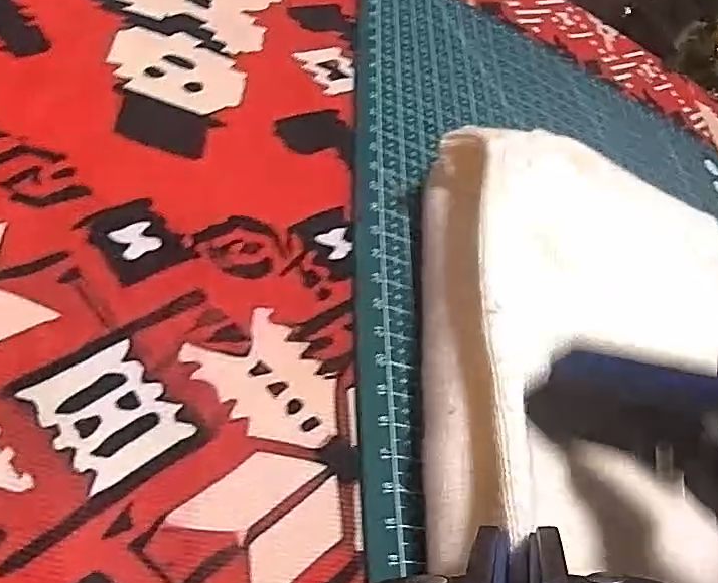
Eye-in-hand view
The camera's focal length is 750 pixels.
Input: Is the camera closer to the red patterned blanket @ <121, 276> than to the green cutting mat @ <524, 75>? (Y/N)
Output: Y
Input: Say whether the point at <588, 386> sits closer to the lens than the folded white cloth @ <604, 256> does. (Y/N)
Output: Y
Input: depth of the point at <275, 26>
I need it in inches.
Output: 11.4 in
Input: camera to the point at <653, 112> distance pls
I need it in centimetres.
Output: 44.9 cm
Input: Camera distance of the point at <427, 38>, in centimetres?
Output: 34.3 cm
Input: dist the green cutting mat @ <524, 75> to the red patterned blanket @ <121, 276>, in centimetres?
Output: 26.0 cm
